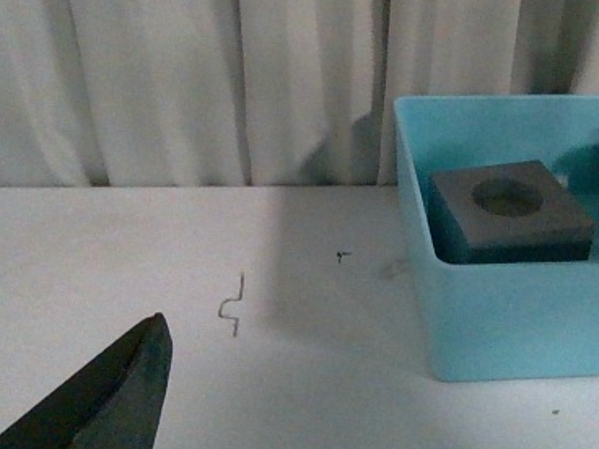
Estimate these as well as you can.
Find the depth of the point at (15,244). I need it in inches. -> ~22.7 inches.
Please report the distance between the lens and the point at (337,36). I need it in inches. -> ~21.0 inches.
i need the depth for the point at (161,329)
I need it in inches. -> ~4.1 inches.
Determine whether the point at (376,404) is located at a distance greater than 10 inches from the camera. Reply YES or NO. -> YES.
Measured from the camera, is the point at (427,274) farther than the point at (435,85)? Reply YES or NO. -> NO.
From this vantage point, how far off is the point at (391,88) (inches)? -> ~21.8 inches.
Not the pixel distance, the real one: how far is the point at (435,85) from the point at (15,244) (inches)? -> ~15.1 inches.
